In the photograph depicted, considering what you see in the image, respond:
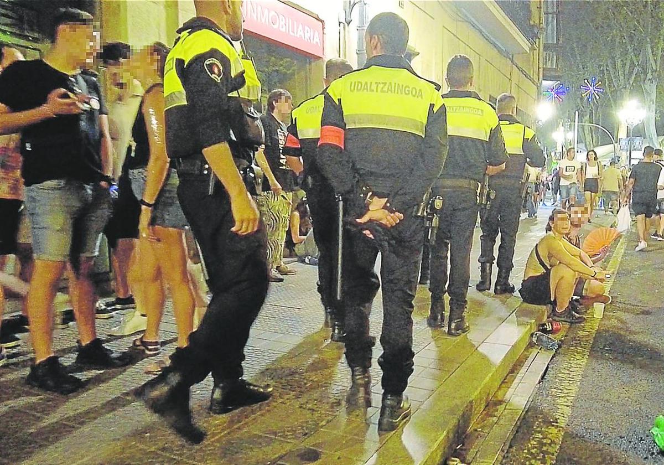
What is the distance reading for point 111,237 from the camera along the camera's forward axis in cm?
527

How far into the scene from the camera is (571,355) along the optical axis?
557 cm

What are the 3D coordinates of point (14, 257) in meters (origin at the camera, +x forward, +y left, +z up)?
(5.21, 2.50, -0.19)

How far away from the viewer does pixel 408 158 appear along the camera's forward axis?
11.3ft

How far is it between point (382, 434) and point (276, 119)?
14.3 ft

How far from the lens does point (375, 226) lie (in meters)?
3.40

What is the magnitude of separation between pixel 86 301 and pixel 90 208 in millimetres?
606

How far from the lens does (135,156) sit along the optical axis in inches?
178

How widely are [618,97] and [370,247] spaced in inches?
1754

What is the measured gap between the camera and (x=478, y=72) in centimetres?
1916

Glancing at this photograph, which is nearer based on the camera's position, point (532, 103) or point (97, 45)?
point (97, 45)

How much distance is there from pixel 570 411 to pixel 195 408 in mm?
2387

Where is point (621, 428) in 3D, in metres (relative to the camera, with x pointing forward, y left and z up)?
(3.96, -1.73, -1.17)

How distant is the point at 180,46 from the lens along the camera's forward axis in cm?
307

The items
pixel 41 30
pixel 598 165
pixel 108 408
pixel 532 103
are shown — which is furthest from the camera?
pixel 532 103

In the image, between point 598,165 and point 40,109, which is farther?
point 598,165

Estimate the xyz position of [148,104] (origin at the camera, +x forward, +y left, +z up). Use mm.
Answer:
(3975, 1103, 765)

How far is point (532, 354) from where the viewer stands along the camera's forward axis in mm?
5543

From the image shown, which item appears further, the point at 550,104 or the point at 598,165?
the point at 550,104

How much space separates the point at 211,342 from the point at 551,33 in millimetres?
37824

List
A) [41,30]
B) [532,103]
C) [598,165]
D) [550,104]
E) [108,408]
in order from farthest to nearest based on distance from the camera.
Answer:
1. [550,104]
2. [532,103]
3. [598,165]
4. [41,30]
5. [108,408]

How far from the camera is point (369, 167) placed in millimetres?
3439

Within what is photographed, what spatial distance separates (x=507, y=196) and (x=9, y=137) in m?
4.94
